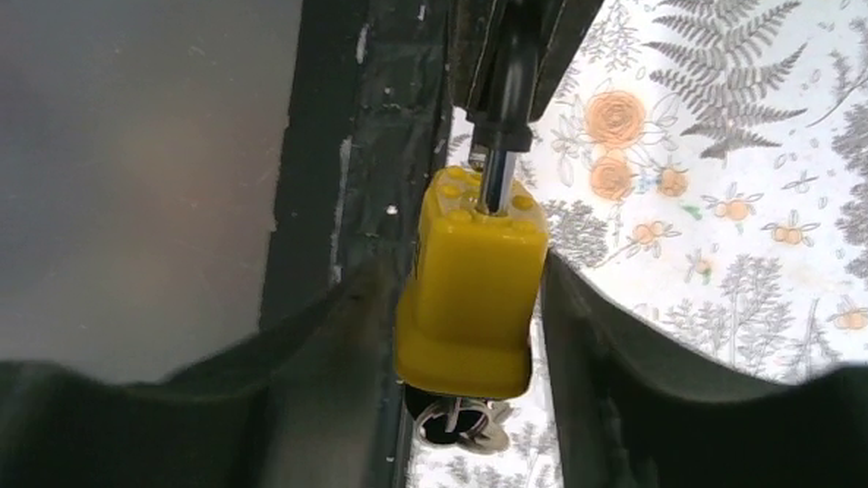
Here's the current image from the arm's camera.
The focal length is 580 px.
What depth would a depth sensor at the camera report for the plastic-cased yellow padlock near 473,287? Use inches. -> 4.3
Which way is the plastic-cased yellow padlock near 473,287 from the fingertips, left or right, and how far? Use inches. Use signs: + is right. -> 0.1
